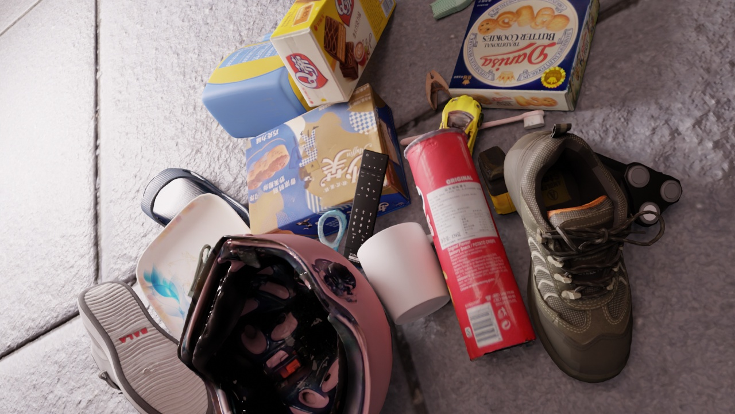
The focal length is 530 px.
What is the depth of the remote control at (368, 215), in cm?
61.3
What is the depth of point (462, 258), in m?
0.513
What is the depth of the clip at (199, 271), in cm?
71.5
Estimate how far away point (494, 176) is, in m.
0.556
